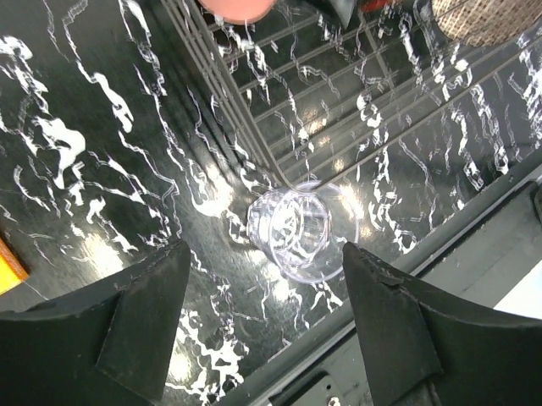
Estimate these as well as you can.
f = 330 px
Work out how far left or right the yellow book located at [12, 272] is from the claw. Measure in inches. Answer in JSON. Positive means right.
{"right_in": -7.7}
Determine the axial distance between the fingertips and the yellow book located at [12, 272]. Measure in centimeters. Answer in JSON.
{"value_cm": 3.9}
